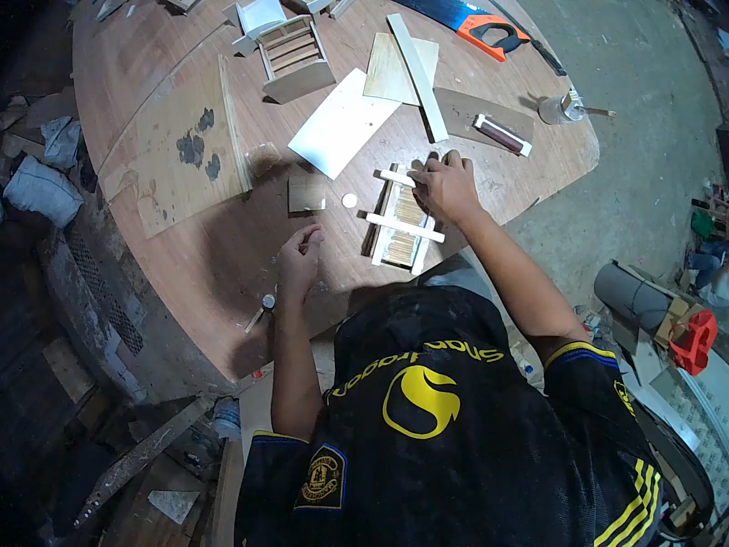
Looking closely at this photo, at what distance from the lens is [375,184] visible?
0.545 meters

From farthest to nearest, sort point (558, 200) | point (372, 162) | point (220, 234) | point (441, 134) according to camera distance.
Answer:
point (558, 200) → point (220, 234) → point (372, 162) → point (441, 134)

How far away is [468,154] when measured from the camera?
0.517 m

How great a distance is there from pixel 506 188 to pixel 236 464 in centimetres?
243.7

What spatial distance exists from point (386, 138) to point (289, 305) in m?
0.366

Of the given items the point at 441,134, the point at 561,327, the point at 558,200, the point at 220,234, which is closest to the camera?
the point at 561,327

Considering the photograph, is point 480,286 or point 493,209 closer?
point 493,209

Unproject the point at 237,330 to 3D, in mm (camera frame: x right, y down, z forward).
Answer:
(-332, 144, 663)

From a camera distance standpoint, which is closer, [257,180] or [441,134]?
[441,134]

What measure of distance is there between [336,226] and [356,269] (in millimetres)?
102

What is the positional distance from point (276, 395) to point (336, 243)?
0.326 meters

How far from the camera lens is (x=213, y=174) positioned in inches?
21.08

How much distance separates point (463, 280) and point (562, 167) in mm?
379

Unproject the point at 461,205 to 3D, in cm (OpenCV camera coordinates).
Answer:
(14.8, -10.7, 40.7)

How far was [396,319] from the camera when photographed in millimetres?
440

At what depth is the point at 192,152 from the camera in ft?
1.702

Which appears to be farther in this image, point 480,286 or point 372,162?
point 480,286

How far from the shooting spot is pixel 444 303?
1.576 feet

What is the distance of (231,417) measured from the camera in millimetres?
1530

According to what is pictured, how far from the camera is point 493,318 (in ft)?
1.744

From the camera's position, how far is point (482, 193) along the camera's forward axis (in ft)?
1.780

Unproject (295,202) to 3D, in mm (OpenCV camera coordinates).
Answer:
(-144, -146, 558)

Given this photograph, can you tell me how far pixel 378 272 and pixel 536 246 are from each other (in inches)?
46.37
